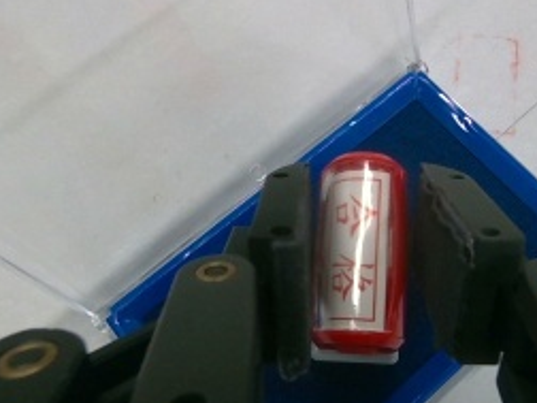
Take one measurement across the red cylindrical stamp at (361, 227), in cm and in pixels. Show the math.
Real size ~ 4.8 cm
Endpoints: (356, 360), (364, 151)
Size in the image = sqrt((364 - 356)**2 + (360 - 151)**2) = 209 px
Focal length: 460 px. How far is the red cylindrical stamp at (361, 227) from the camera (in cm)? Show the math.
Depth = focal length * real size / size in the image = 460 * 4.8 / 209 = 10.6 cm
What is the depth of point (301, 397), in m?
0.136
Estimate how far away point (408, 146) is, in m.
0.156
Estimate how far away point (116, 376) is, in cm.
7.1
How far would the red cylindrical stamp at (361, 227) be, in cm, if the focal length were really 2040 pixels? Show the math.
Depth = focal length * real size / size in the image = 2040 * 4.8 / 209 = 46.9 cm
